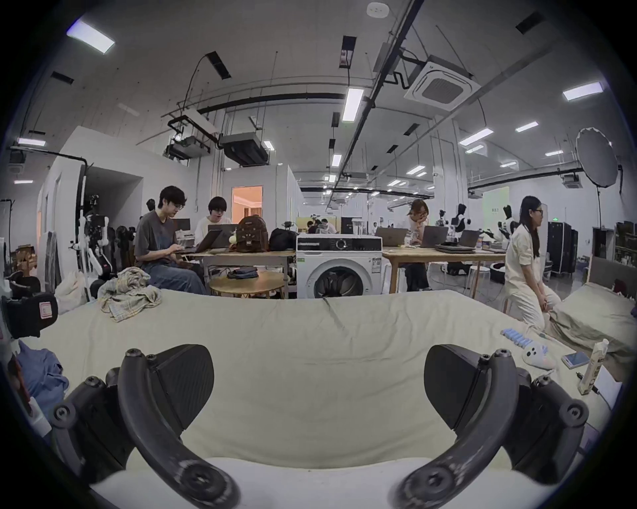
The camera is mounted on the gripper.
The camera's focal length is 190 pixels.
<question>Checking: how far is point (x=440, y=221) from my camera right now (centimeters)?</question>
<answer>I'd say 435.9 cm.</answer>
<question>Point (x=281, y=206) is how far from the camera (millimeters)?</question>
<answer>Point (x=281, y=206) sits about 5918 mm away.</answer>
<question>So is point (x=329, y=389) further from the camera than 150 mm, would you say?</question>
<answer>yes</answer>
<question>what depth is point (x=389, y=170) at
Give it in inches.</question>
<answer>Close to 298.3 in.</answer>
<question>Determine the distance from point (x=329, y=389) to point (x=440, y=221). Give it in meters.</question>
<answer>About 5.337 m, straight-line.</answer>
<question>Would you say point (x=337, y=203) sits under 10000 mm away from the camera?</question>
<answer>yes</answer>
